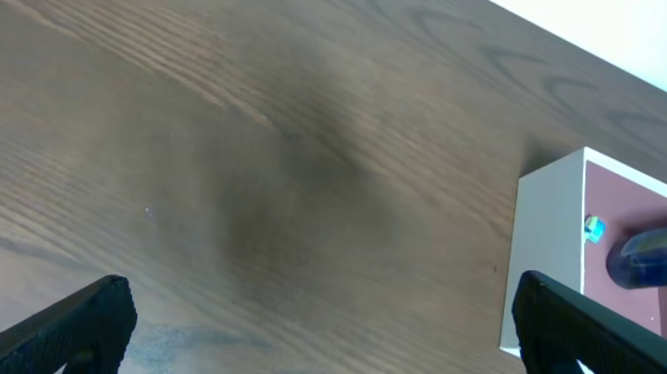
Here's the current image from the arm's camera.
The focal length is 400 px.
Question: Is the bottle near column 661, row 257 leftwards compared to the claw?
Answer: No.

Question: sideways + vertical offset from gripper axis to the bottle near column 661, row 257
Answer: 32.2 centimetres right, 17.8 centimetres down.

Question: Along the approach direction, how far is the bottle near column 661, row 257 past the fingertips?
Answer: 21.9 centimetres.

